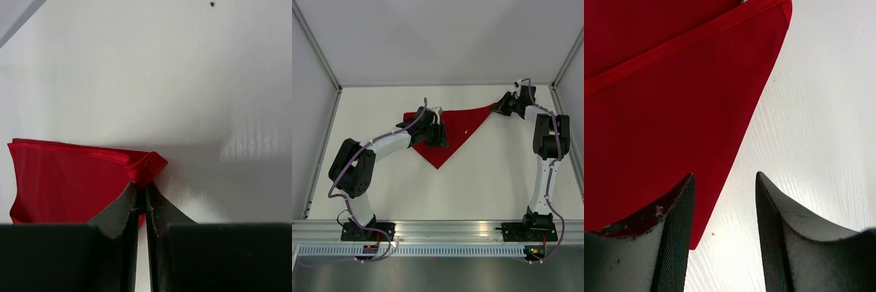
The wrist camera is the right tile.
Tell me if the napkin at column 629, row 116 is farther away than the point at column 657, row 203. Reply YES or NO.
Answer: YES
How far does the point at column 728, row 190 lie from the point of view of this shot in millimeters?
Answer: 234 mm
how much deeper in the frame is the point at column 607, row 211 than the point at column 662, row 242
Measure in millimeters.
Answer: 112 mm
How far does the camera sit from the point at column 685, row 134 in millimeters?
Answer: 199 mm
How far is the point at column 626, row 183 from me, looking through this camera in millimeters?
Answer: 187 mm
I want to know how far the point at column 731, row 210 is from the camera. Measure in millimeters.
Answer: 242 mm
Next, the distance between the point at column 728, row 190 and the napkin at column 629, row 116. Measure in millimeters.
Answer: 107 mm
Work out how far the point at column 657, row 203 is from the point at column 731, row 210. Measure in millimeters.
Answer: 150 mm
